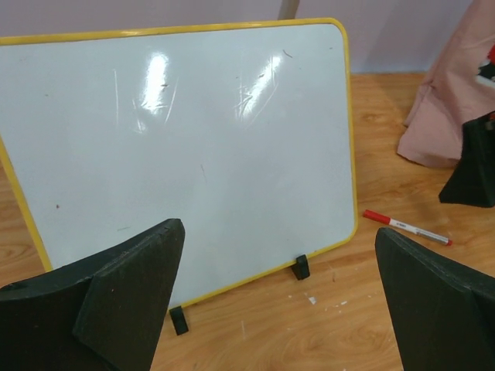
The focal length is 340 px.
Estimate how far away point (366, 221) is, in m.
0.52
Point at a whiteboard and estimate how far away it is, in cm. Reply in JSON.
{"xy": [158, 124], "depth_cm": 30.9}
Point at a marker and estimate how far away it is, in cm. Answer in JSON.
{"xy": [373, 216], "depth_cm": 51.6}
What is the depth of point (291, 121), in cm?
37.0
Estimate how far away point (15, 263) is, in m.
0.39
